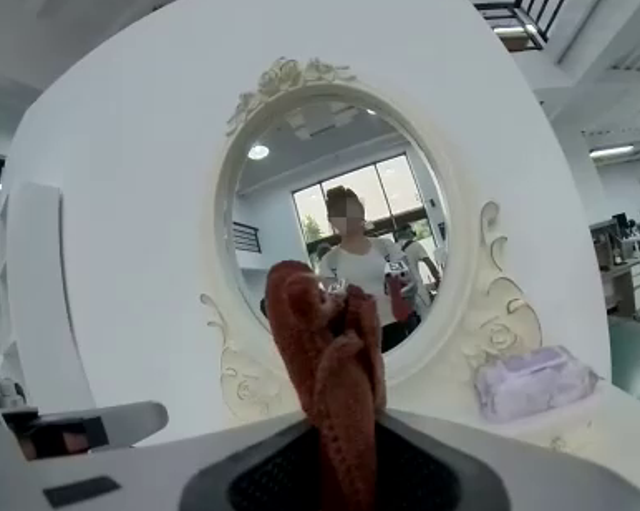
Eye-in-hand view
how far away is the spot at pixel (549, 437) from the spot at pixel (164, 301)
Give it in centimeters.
The distance is about 79.4 cm.
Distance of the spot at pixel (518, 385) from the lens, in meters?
Its depth is about 0.250 m.
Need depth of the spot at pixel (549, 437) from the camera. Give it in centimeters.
21.4 cm or so.
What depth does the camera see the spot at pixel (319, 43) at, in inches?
19.5 in, roughly.
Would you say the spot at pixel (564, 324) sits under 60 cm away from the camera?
yes
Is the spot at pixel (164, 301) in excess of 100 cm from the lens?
no
